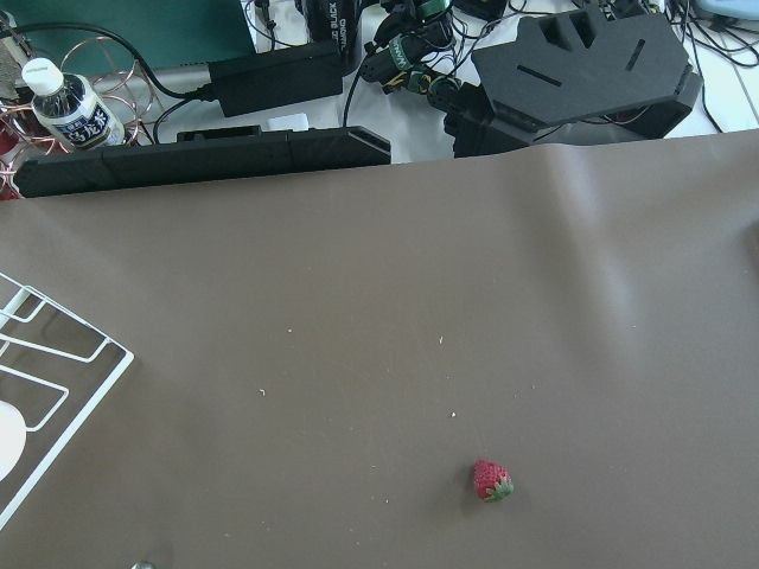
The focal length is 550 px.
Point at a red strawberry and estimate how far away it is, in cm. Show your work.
Pixel: (493, 485)
Edge pixels: (474, 480), (510, 480)
Size in pixels = 510 - 474 = 36 px
Physical size ≈ 3.0 cm
Distance = focal length * physical size / size in pixels = 550 * 3.0 / 36 = 45.8 cm
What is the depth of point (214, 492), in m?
0.483
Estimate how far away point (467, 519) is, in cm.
47.9
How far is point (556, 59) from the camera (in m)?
0.634
